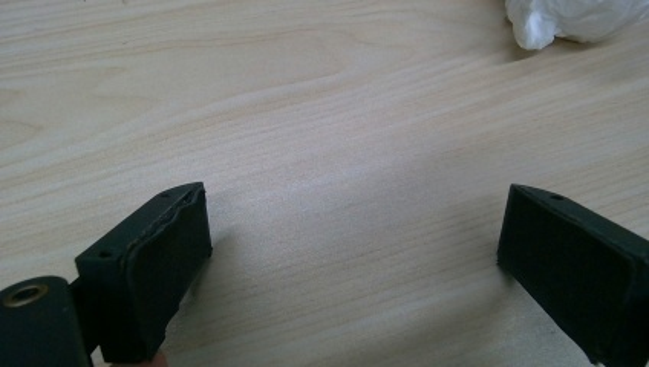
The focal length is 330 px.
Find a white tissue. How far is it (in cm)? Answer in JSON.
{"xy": [585, 20], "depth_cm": 12.3}
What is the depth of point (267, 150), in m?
0.118
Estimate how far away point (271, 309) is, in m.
0.094
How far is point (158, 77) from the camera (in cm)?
13.4
